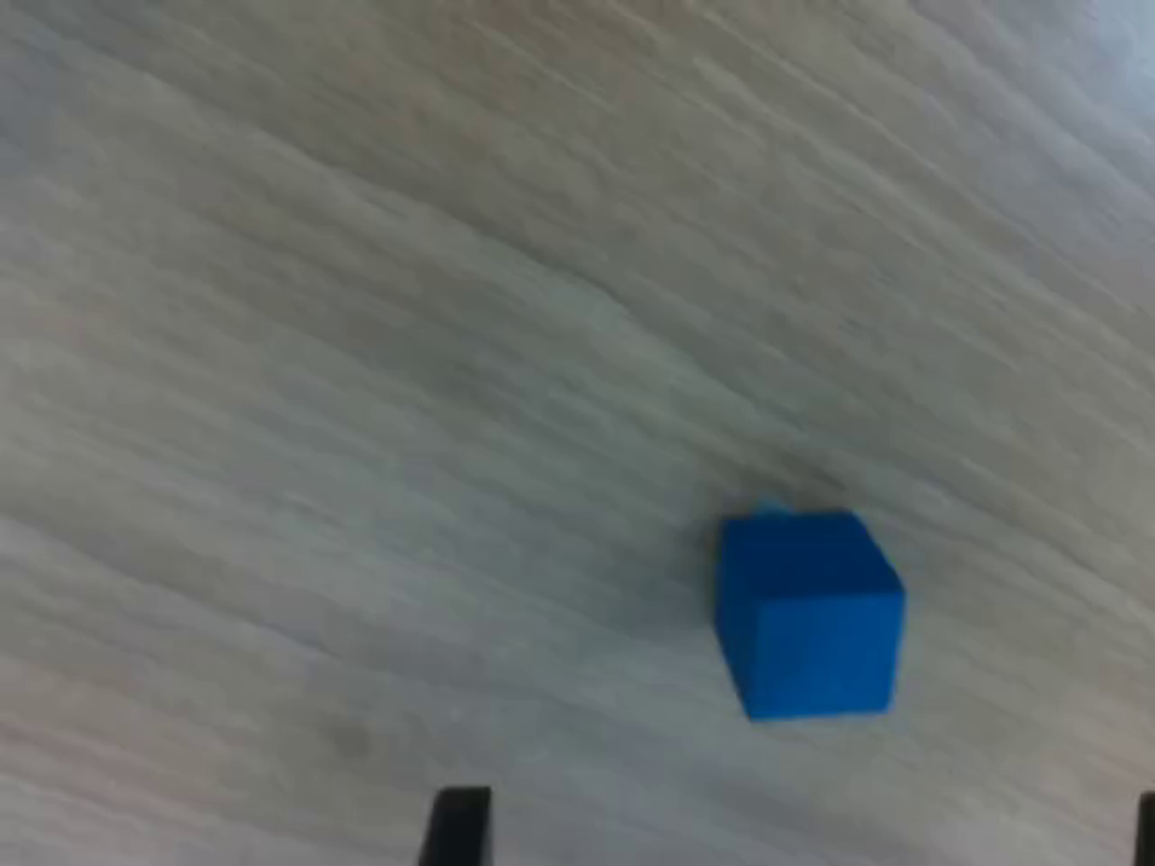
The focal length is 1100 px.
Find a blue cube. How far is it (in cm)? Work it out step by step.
Pixel: (813, 599)
Endpoints: (811, 515), (811, 715)
Apparent span = 715 - 515 = 200 px
True span ≈ 3.5 cm
Distance = focal length · true span / apparent span = 1100 · 3.5 / 200 = 19.2 cm
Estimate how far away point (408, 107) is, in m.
0.16
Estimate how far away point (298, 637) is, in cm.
20.3
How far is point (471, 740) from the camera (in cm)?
21.9
